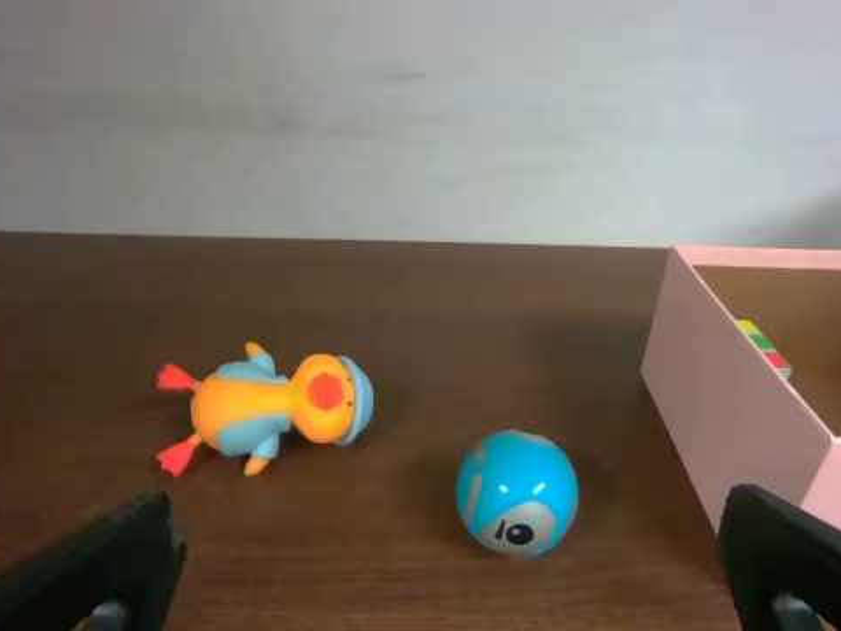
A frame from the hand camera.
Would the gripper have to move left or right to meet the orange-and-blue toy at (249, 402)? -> left
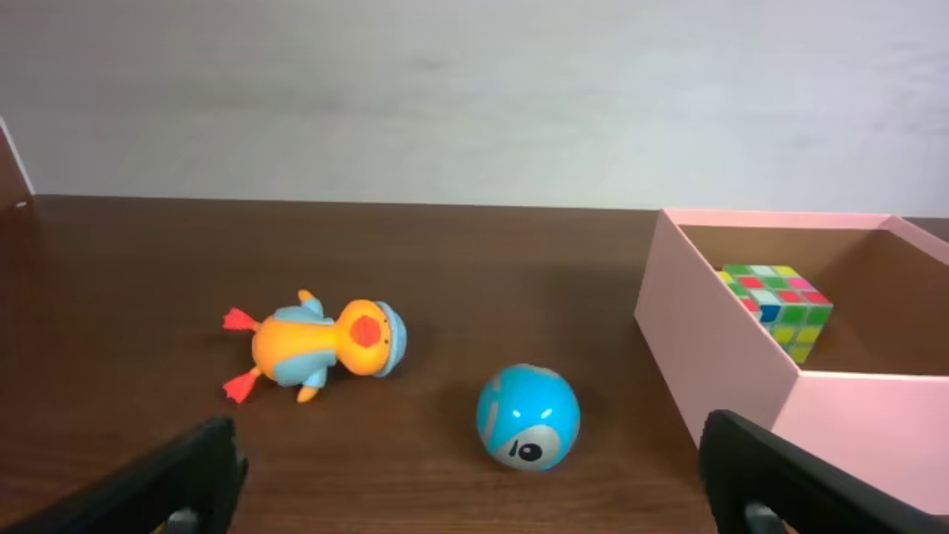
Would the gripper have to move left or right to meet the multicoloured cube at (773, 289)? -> right
